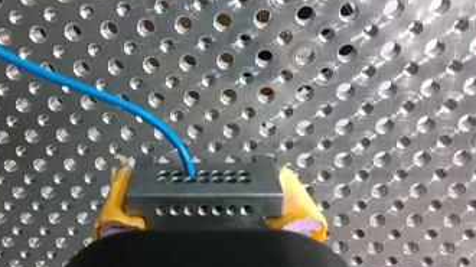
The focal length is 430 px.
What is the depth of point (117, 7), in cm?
22.4
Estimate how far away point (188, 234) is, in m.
0.086
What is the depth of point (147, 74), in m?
0.236
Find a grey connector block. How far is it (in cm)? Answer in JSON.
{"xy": [225, 199], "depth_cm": 11.1}
